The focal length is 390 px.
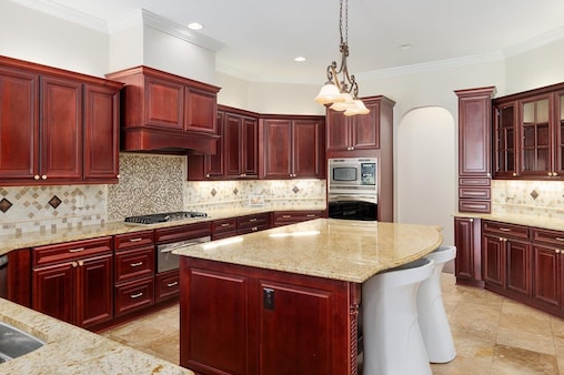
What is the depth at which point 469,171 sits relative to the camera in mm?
5079

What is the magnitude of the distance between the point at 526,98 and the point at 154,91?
4185 millimetres

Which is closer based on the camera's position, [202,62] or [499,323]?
[499,323]

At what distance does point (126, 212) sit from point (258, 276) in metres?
2.54

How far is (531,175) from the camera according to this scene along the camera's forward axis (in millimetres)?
4462

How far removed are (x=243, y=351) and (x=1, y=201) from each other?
8.27 ft

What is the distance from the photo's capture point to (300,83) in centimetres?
659

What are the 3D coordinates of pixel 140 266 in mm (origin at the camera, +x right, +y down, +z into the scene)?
(-1380, 769, 3798)

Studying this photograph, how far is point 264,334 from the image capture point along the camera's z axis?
230 cm

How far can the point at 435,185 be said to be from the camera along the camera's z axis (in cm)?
614

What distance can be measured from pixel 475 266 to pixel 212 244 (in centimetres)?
365

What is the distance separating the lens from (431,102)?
5.69 metres

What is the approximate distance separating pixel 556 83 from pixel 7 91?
210 inches

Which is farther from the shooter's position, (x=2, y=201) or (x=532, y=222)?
(x=532, y=222)

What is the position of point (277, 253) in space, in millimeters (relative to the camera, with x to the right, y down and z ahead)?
(-32, 411, 2453)

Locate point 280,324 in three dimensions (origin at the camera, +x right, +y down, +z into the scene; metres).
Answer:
(-0.01, 0.78, 2.25)

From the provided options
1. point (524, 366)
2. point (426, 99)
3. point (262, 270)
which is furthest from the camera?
point (426, 99)

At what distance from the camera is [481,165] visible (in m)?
4.98

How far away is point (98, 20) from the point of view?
3.92 metres

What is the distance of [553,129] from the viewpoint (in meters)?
4.18

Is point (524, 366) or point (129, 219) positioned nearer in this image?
point (524, 366)

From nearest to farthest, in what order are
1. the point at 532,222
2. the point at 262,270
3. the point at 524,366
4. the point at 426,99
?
the point at 262,270, the point at 524,366, the point at 532,222, the point at 426,99

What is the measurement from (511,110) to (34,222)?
5.35 meters
